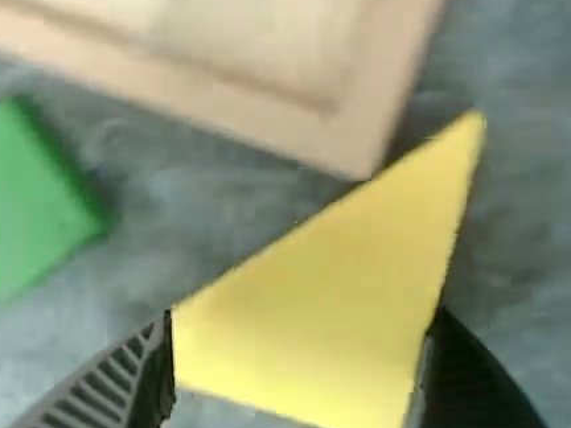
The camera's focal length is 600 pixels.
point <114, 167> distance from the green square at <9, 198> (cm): 3
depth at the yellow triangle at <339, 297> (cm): 13
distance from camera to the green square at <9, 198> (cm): 15
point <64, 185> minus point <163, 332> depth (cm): 3
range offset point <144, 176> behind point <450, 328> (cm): 3
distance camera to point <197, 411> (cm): 16
